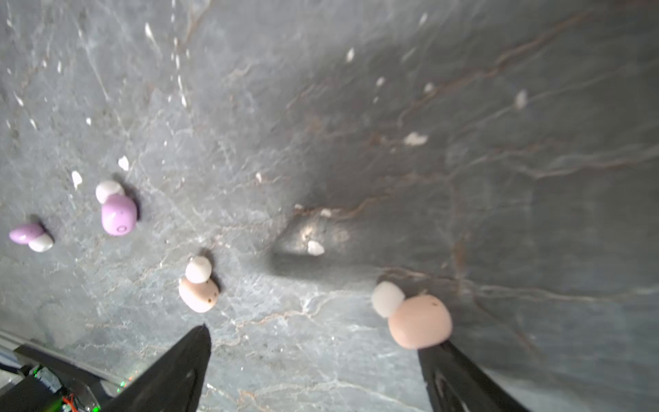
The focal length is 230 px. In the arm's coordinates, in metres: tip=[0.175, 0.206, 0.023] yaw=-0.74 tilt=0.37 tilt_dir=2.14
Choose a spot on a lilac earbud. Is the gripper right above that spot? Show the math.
Lilac earbud: pixel (120, 208)
Going straight down, the gripper lands at: (330, 309)
Gap right in the image ≈ -0.114 m
Gap up in the image ≈ 0.035 m
Image right, in the arm's axes = (cos(yaw), sin(yaw)) = (cos(-0.74), sin(-0.74)) = (0.738, -0.674)
Image up, in the arm's axes = (-sin(yaw), cos(yaw)) = (0.674, 0.738)
Move = gap right × image right + gap up × image up = -0.114 × (0.738, -0.674) + 0.035 × (0.674, 0.738) = (-0.061, 0.103) m
New position = tip + move = (0.175, 0.206) + (-0.061, 0.103) = (0.114, 0.309) m
Length of the move = √((-0.061)² + 0.103²) = 0.120 m
Lined up (within 0.02 m)? 0.120 ≥ 0.02, so no
